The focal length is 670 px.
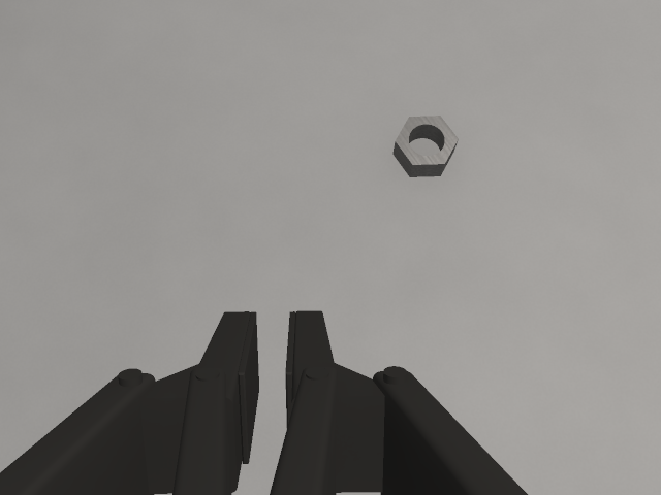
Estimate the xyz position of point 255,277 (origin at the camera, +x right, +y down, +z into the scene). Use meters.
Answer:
(-0.026, 0.011, 0.231)

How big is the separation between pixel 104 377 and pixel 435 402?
0.449ft

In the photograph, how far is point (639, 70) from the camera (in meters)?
0.258

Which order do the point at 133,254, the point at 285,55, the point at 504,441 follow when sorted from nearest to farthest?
the point at 504,441 < the point at 133,254 < the point at 285,55

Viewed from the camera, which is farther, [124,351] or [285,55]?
[285,55]

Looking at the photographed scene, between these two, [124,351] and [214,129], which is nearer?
[124,351]

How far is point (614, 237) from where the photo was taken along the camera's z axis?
236mm

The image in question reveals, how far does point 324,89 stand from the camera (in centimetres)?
25.7

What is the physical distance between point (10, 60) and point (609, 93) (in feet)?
0.764

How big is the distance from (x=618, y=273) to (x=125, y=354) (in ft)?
0.554

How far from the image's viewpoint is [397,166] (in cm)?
24.5

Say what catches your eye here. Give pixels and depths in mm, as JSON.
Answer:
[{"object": "nut", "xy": [430, 132], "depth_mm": 244}]

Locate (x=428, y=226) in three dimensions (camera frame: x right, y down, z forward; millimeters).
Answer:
(34, -7, 237)

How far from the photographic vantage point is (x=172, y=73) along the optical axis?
26.0 centimetres

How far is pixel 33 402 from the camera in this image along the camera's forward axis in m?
0.217

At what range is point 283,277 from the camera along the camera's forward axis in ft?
0.759

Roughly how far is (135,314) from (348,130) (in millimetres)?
102

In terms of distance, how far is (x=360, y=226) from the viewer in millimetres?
238
